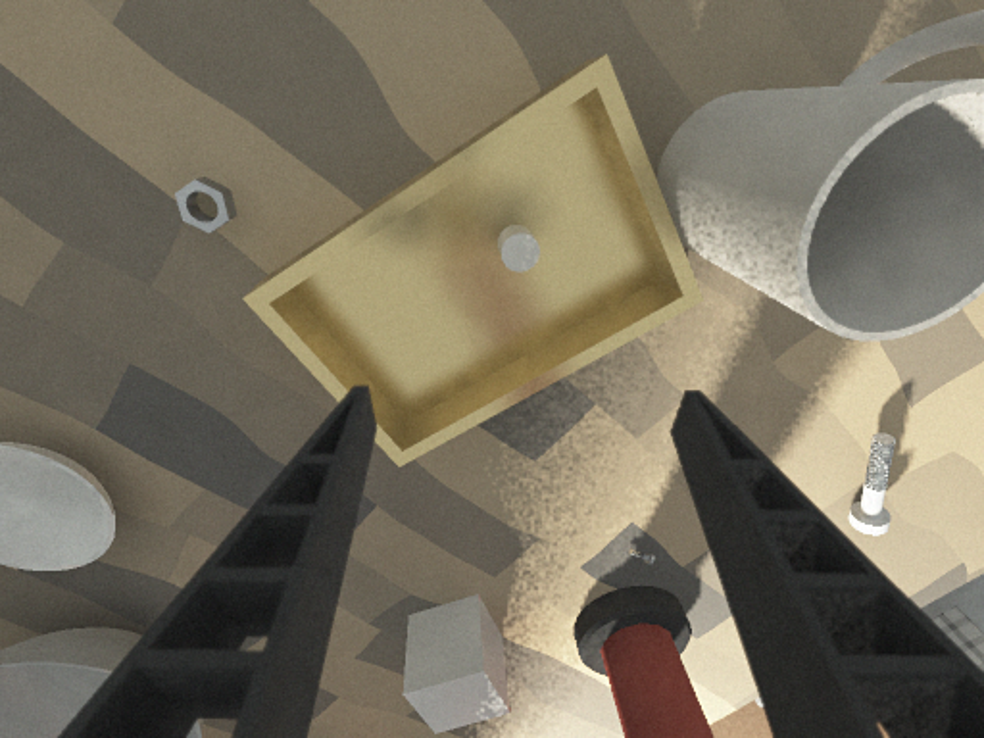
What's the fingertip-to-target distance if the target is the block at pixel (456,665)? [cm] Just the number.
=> 27.0
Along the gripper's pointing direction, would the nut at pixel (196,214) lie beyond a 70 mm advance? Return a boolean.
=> True
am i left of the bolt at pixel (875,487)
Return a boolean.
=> True
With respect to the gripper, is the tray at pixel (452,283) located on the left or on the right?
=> left
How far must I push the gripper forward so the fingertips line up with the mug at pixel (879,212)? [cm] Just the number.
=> 9.3
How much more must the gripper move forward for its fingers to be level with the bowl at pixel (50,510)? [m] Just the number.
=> 0.075
